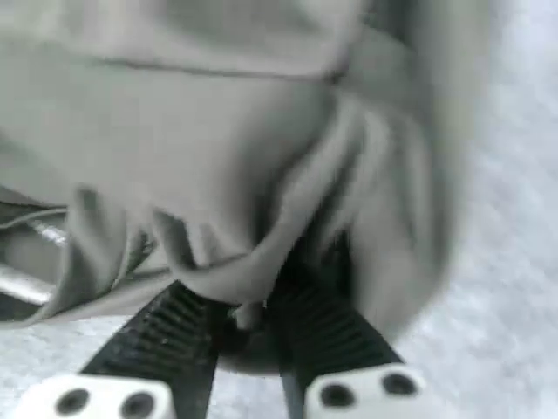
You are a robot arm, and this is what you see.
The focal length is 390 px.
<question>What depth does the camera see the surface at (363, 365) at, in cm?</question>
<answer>8.4 centimeters.</answer>
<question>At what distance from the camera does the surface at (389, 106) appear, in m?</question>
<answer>0.119 meters.</answer>
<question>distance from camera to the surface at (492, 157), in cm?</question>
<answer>14.2 centimeters.</answer>
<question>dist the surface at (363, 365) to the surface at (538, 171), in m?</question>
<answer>0.109 meters.</answer>
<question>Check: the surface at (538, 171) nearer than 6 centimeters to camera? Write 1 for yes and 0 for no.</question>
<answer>0</answer>
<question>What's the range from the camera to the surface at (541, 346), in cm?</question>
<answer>18.8 centimeters.</answer>
